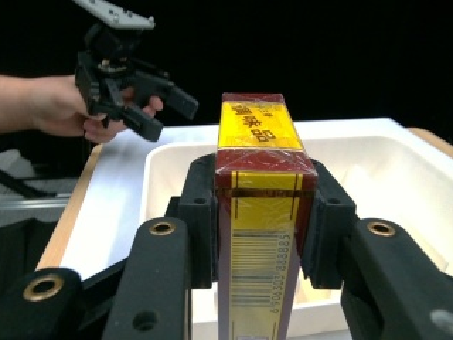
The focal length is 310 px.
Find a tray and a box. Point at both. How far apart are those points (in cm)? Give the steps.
Tray: pixel (439, 186), depth: about 24.6 cm
Box: pixel (261, 206), depth: about 8.4 cm
Offset across the image: about 16.1 cm
Depth offset = 24.6 - 8.4 = 16.2 cm
Straight-line distance = sqrt(offset across the image^2 + depth offset^2) = sqrt(16.1^2 + 16.2^2) = 22.8 cm
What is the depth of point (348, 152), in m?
0.299
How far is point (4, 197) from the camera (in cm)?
130.3
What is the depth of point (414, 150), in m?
0.274
